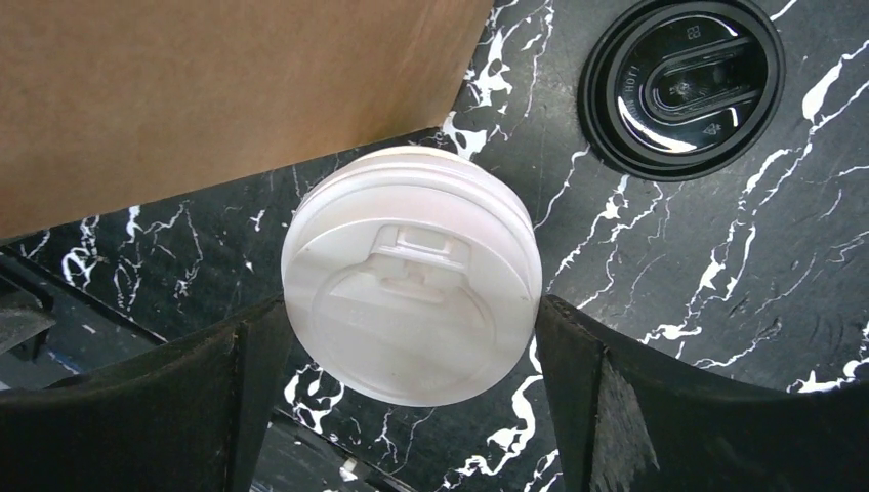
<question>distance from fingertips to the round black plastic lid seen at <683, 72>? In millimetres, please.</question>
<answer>165 mm</answer>
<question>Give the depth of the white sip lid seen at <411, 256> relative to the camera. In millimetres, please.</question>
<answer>117 mm</answer>
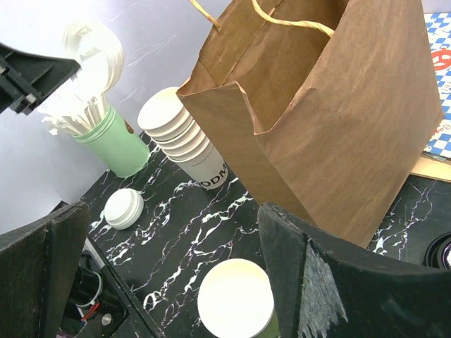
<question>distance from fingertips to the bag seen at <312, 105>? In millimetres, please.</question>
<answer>123 mm</answer>
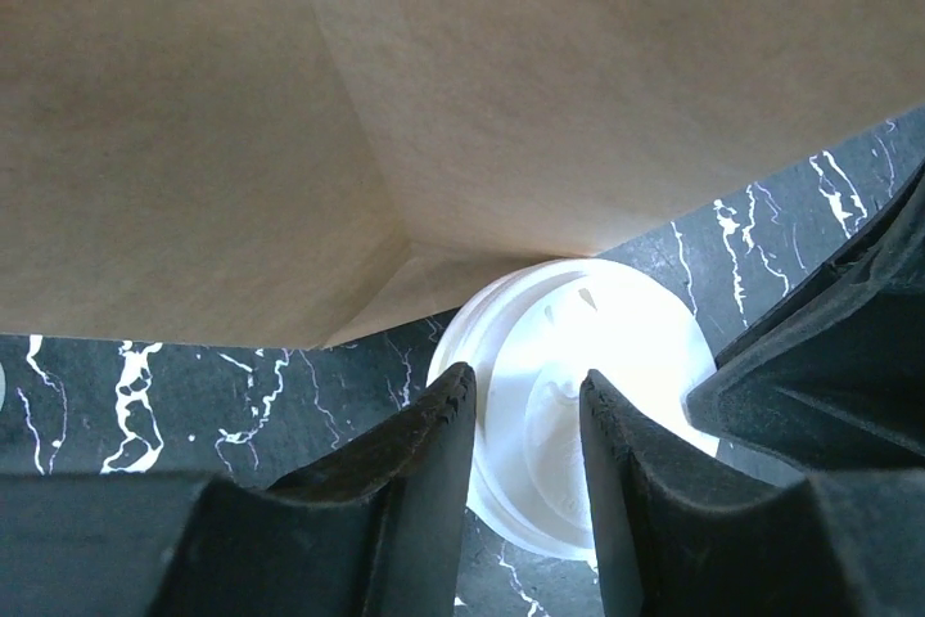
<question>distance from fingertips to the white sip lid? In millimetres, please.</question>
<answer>25 mm</answer>
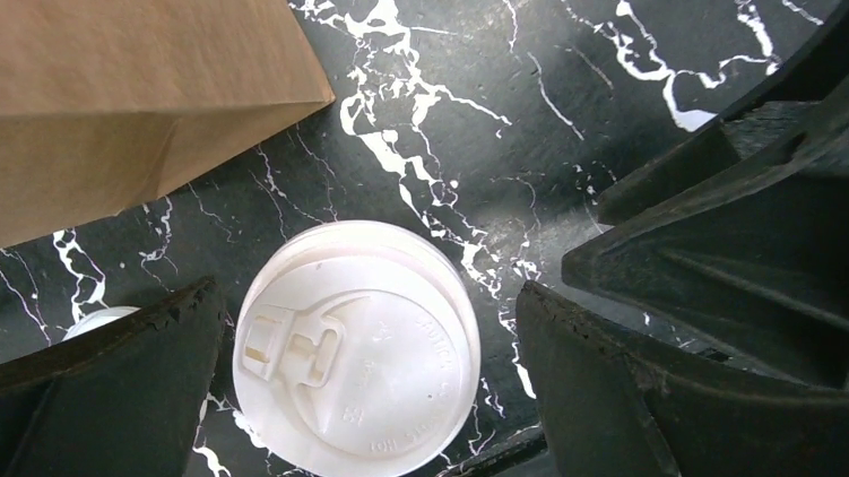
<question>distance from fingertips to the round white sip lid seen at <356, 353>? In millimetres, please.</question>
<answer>24 mm</answer>
